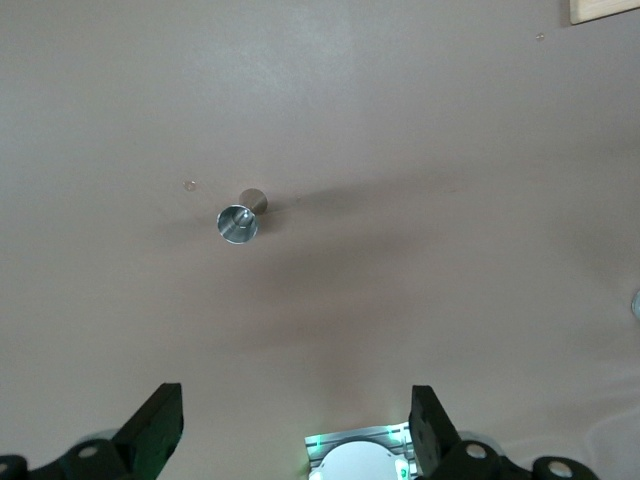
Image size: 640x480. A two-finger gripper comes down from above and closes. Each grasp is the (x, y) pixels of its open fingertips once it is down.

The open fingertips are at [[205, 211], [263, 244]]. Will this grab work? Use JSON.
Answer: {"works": true}

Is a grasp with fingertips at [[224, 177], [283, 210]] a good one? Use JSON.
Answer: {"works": false, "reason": "misses"}

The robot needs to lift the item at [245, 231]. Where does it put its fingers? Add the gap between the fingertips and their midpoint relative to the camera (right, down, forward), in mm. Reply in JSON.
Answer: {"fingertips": [[205, 211], [272, 234]], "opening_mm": 89, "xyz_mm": [-109, -27, 499]}

